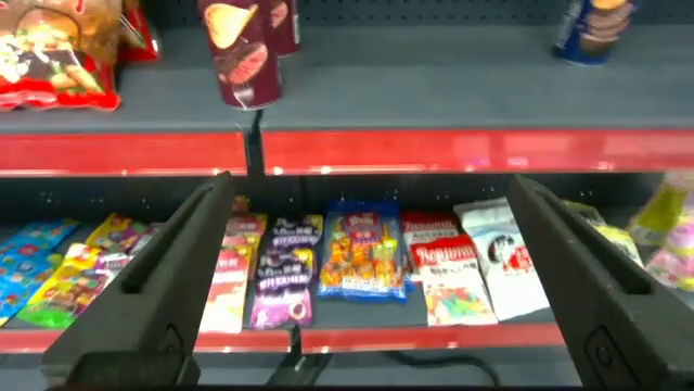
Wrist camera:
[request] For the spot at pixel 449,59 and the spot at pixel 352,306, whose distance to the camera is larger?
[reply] Measured from the camera, the farther of the spot at pixel 449,59 and the spot at pixel 352,306 is the spot at pixel 352,306.
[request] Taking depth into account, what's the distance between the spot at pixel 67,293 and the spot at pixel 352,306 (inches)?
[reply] The spot at pixel 67,293 and the spot at pixel 352,306 sit about 22.0 inches from each other.
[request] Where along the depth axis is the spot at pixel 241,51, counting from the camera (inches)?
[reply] The picture puts the spot at pixel 241,51 at a depth of 13.1 inches.
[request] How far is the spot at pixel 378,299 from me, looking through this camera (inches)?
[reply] Measured from the camera, the spot at pixel 378,299 is 26.1 inches away.
